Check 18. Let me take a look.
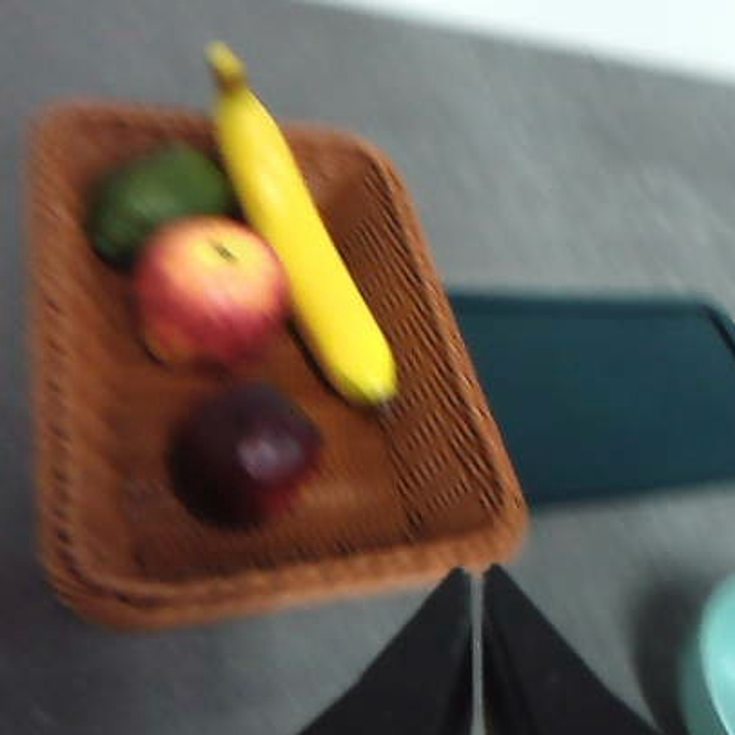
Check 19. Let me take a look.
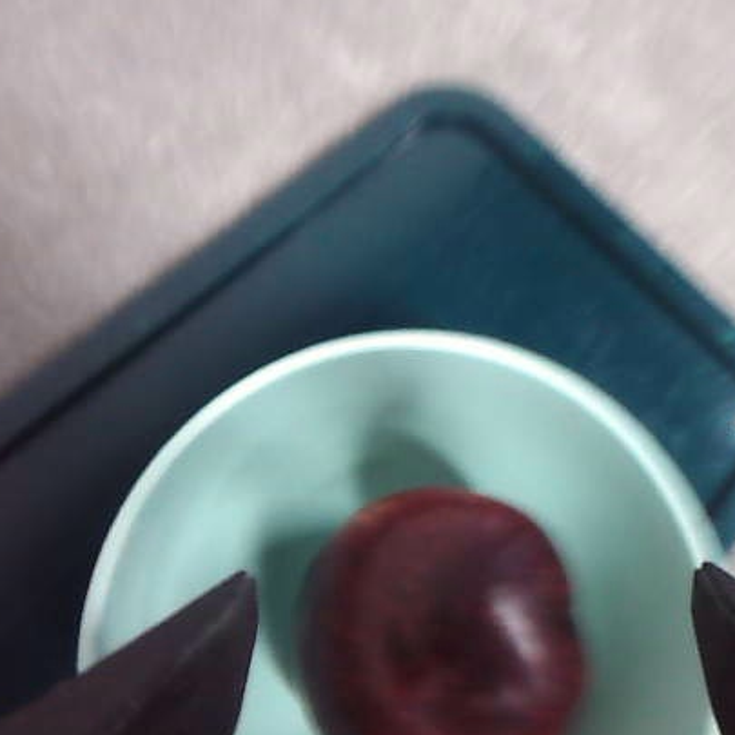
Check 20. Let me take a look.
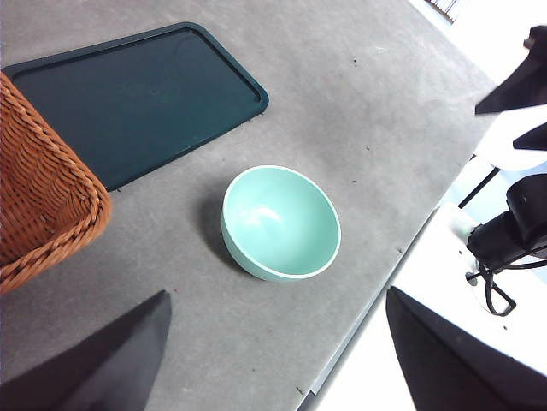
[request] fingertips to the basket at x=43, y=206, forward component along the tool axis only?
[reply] About 19.4cm
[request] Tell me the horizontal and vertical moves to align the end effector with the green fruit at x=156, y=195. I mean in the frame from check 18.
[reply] Left 16.1cm, up 1.9cm
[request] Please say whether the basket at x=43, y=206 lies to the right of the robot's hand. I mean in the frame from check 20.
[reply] No
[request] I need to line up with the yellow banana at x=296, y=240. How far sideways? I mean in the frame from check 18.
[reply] Left 9.7cm
